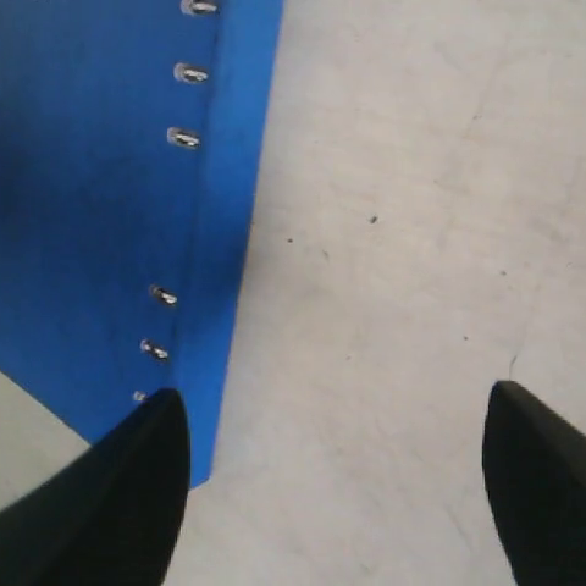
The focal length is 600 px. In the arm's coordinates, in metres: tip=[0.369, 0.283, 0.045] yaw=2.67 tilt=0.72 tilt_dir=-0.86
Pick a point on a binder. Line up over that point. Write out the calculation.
Binder: pixel (90, 183)
Going straight down, the gripper lands at: (451, 385)
Error right in the picture ≈ -0.132 m
Error up in the picture ≈ 0.052 m
Picture right, in the arm's axes = (cos(yaw), sin(yaw)) = (cos(2.67), sin(2.67)) = (-0.891, 0.454)
Picture up, in the arm's axes = (-sin(yaw), cos(yaw)) = (-0.454, -0.891)
Move = error right · picture right + error up · picture up = -0.132 · (-0.891, 0.454) + 0.052 · (-0.454, -0.891) = (0.094, -0.106) m
Target = tip + move = (0.369, 0.283) + (0.094, -0.106) = (0.463, 0.177) m
Distance to move = √(0.094² + (-0.106)²) = 0.142 m
Lined up to begin with (within 0.02 m)? 0.142 ≥ 0.02, so no
